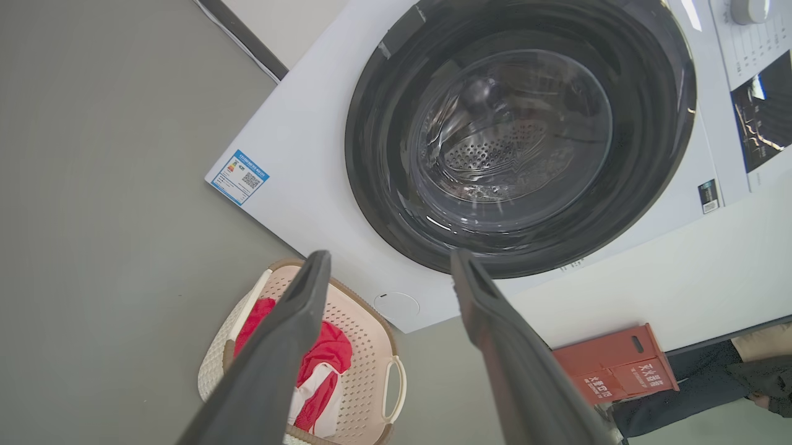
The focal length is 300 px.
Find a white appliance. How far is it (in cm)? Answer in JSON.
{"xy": [279, 172], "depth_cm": 53.5}
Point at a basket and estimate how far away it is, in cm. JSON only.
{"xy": [364, 428], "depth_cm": 48.8}
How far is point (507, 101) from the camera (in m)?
0.446
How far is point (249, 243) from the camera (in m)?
0.603
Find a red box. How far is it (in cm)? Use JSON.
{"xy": [617, 366], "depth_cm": 126.1}
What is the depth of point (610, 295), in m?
1.224
